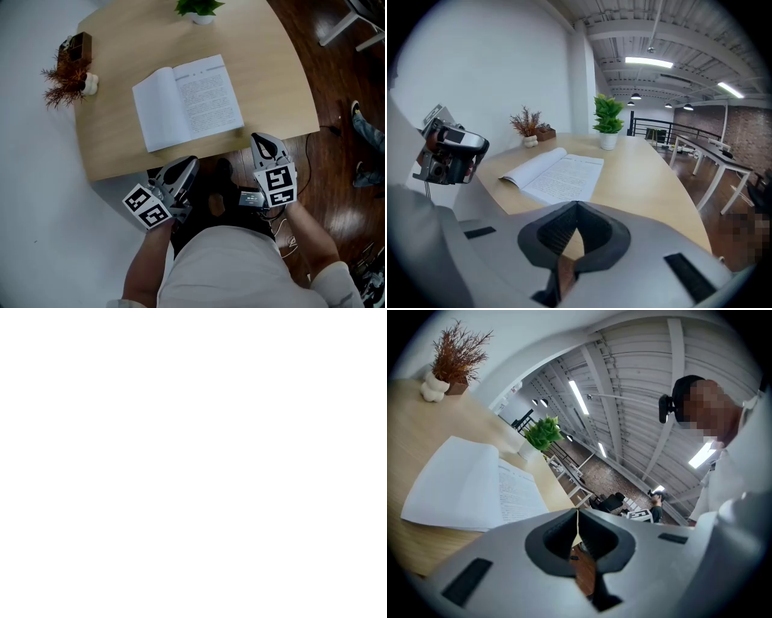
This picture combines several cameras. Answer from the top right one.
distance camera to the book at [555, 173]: 0.296 m.
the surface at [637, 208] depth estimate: 0.171 m.
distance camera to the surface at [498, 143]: 0.554 m.
